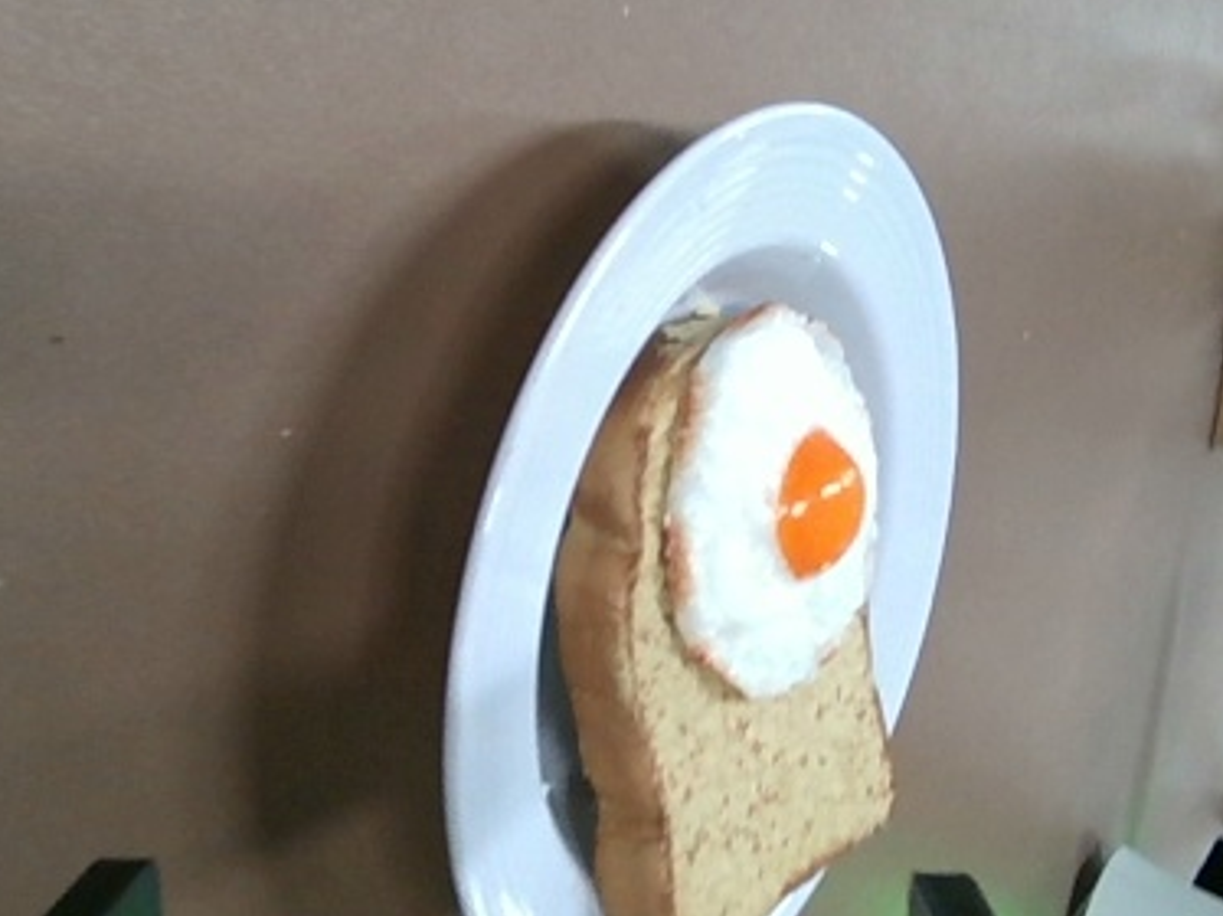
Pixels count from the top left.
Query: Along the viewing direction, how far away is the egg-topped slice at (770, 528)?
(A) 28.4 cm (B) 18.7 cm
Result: (A)
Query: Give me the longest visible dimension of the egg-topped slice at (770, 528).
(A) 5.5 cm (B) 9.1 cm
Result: (B)
